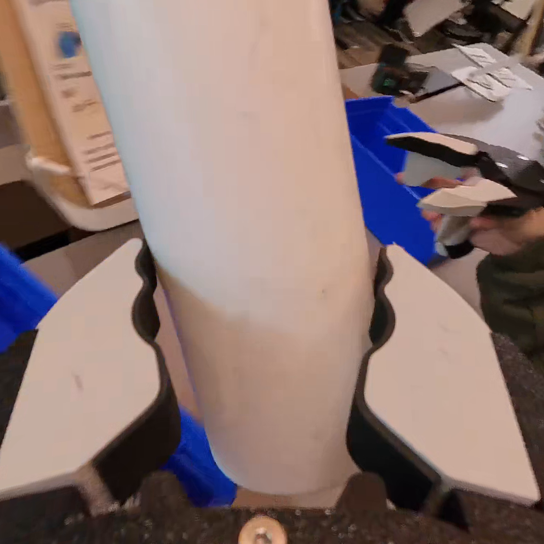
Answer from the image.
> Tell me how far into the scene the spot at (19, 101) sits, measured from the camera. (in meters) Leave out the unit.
0.288
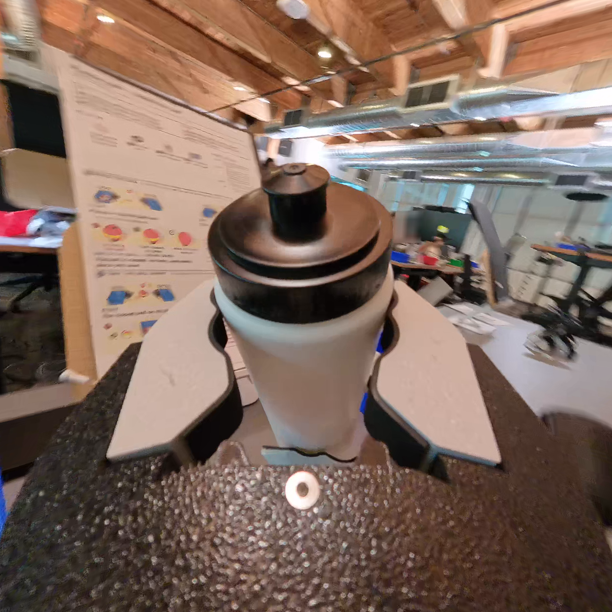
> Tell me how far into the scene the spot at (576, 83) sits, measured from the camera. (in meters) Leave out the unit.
2.548
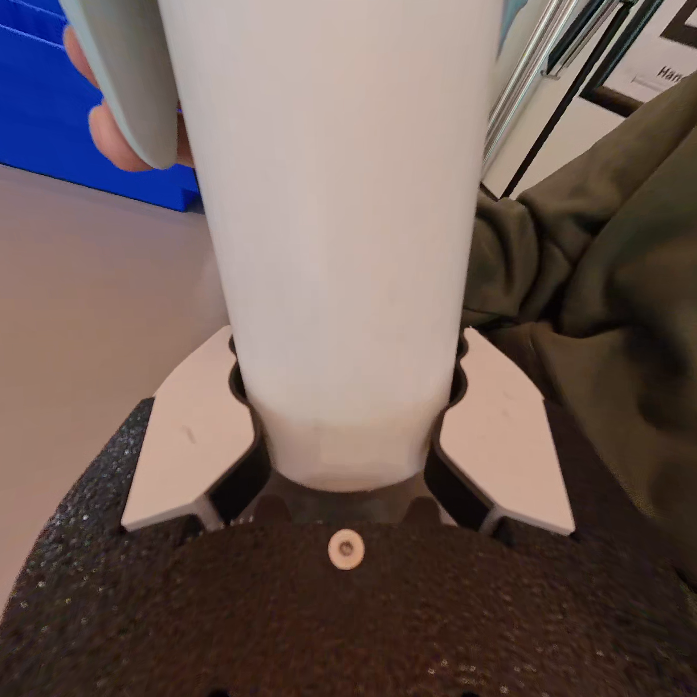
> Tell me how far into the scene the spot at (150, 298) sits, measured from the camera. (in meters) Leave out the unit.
0.213
